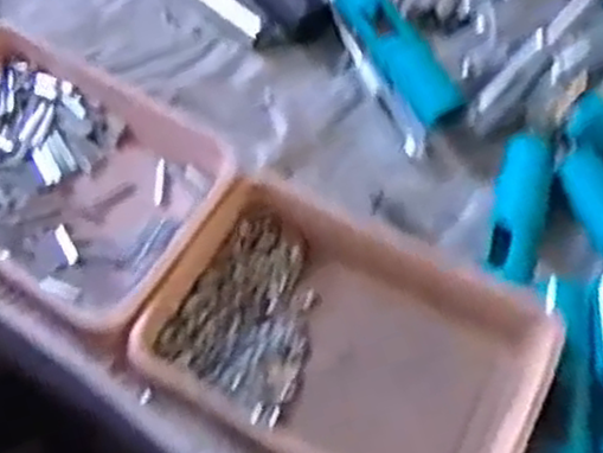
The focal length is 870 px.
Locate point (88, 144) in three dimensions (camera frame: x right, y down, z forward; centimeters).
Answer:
(-13.5, -5.3, 54.7)

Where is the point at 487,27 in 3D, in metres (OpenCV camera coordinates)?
(0.124, -0.133, 0.614)

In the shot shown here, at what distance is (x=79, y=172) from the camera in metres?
0.540

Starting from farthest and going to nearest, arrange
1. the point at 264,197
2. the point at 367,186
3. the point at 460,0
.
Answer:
the point at 460,0, the point at 367,186, the point at 264,197

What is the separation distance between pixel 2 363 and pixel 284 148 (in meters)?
0.224

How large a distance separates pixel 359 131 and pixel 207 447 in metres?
0.231

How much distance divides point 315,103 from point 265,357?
0.629 feet

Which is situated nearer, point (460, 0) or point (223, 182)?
point (223, 182)

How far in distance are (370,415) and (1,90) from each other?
30.4cm

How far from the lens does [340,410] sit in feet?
1.620

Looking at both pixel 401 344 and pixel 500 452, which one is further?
pixel 401 344

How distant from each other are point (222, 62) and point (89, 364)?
236 mm

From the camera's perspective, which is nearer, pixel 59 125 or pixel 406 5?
pixel 59 125

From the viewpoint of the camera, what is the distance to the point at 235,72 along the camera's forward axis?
59.8cm

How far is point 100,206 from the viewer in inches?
20.83

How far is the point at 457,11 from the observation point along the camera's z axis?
623mm

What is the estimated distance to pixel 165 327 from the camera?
471mm

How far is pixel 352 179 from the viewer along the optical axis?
559 millimetres

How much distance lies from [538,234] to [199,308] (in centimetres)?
21.1

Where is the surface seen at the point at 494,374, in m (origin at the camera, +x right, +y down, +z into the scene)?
(0.103, 0.079, 0.481)

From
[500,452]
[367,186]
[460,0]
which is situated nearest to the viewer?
[500,452]

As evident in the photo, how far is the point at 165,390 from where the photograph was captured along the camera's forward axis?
442 millimetres

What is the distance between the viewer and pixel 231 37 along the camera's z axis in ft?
2.002
